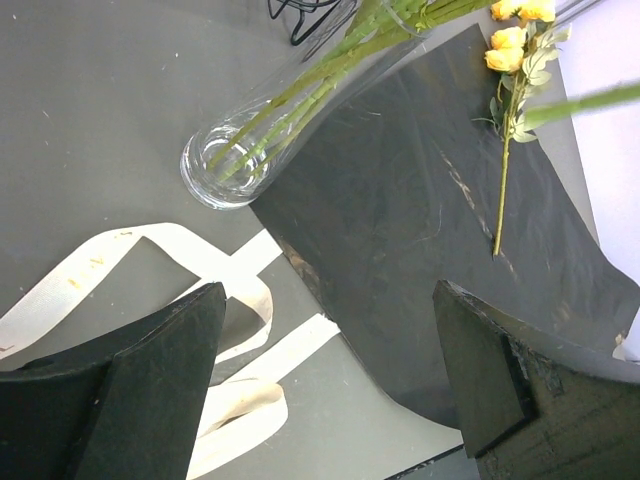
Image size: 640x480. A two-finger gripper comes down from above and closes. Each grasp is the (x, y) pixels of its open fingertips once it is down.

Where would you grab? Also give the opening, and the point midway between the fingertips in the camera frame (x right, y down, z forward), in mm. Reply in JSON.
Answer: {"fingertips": [[224, 319], [280, 345]], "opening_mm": 51, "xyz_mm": [-56, 72, 303]}

